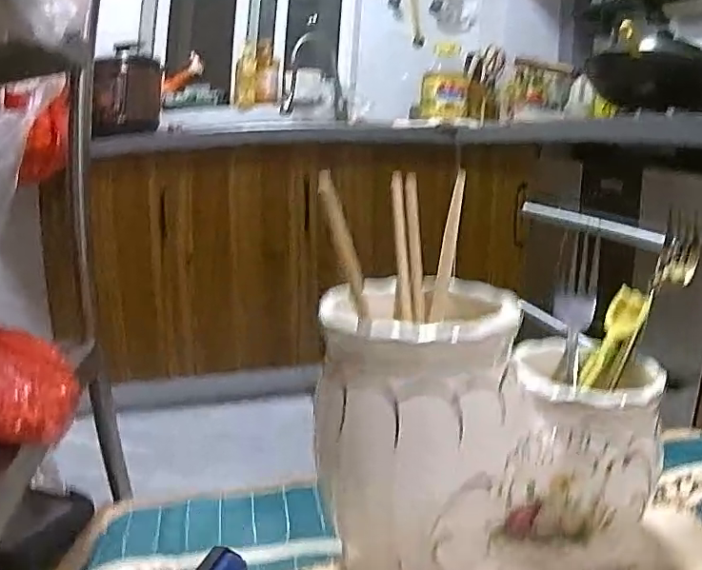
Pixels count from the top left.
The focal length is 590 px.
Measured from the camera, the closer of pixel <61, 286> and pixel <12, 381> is pixel <12, 381>.
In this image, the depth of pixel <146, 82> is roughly 1.63 m.
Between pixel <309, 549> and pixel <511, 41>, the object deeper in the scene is pixel <511, 41>.
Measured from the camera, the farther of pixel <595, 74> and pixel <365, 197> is pixel <365, 197>.
